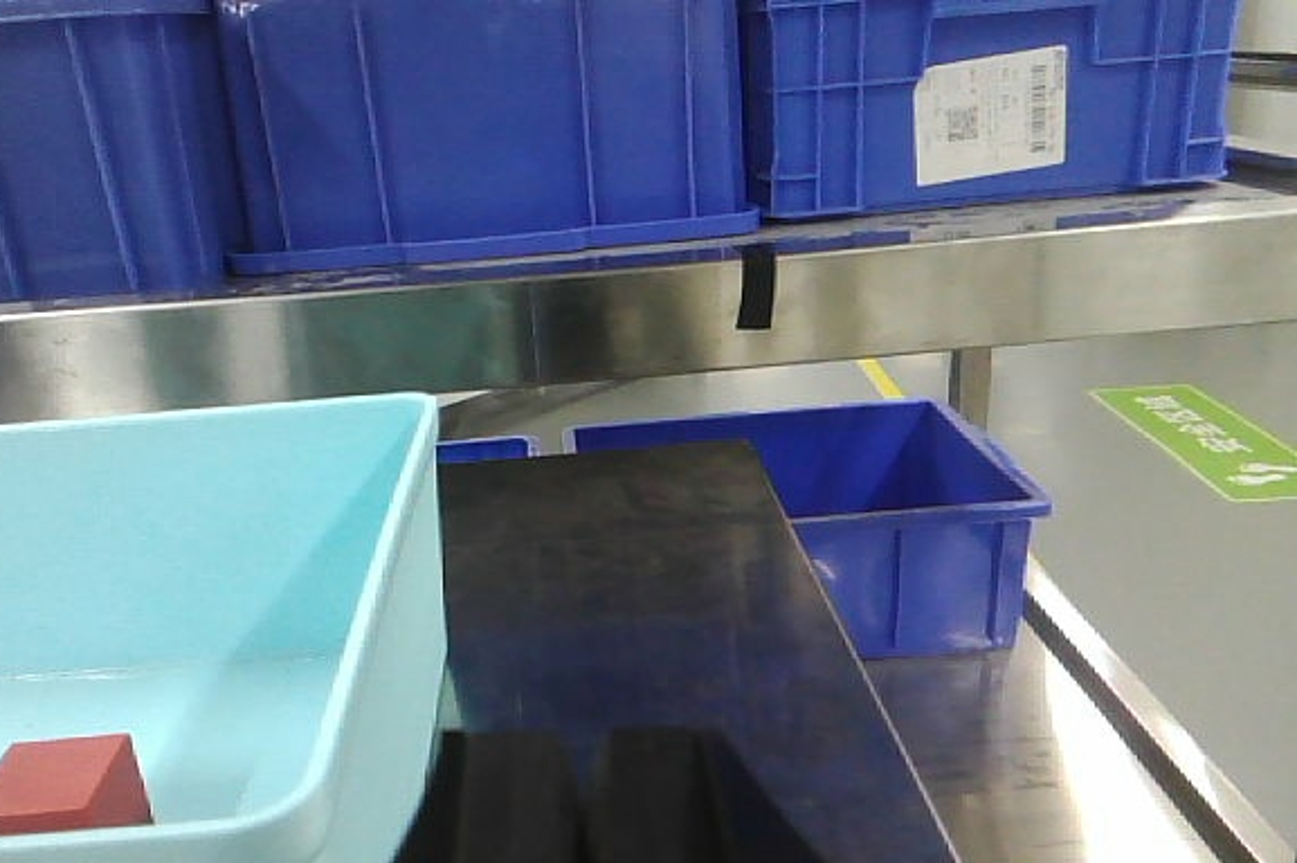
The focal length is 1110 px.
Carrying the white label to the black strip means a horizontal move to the left in the frame.
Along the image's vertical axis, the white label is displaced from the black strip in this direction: up.
